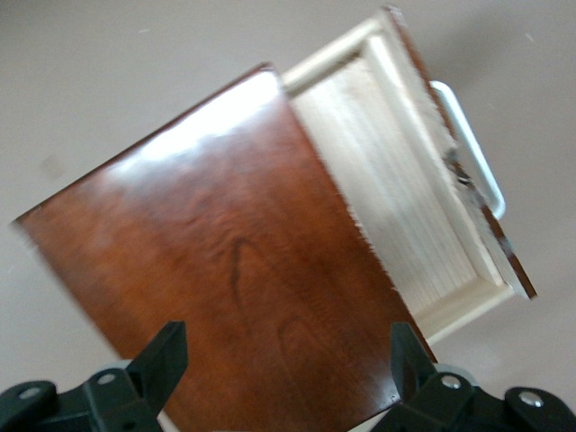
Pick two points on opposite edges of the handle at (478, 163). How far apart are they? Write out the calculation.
Physical size ≈ 16.3 cm
Edges: (439, 82), (503, 215)
Apparent size = √((503 − 439)² + (215 − 82)²) = 148 px
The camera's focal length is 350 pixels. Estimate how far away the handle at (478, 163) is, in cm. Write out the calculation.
Depth = focal length × physical size ÷ apparent size = 350 × 16.3 ÷ 148 = 38.5 cm
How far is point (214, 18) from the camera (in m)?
0.467
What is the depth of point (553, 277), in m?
0.559
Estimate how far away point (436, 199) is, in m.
0.407
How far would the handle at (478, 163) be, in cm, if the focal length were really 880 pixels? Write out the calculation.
Depth = focal length × physical size ÷ apparent size = 880 × 16.3 ÷ 148 = 96.9 cm
